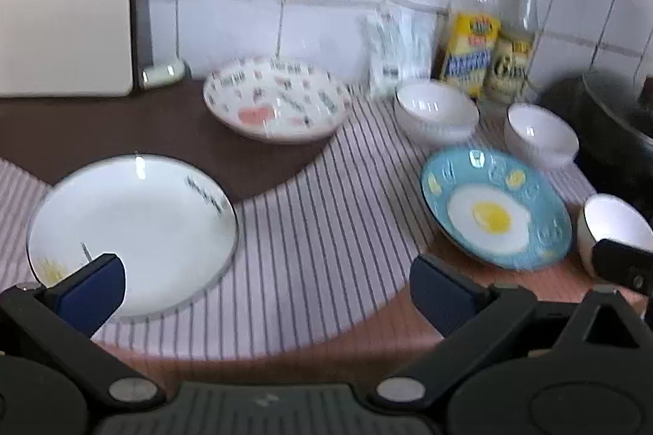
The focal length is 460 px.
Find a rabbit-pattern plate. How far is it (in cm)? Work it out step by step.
Location: (277, 99)
Edge pixels: (202, 91), (349, 108)
Apparent size = sqrt((349 - 202)^2 + (108 - 91)^2) = 148 px
True size ≈ 19.5 cm
Distance from the camera = focal length * true size / apparent size = 460 * 19.5 / 148 = 60.6 cm
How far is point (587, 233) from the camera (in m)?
0.40
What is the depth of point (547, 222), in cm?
46.7
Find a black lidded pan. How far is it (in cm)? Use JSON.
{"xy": [638, 135], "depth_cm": 48.6}
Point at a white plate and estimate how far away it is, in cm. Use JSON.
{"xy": [137, 230], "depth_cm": 44.1}
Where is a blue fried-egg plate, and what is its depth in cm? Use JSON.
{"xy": [494, 216], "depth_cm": 48.6}
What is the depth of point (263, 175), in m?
0.52
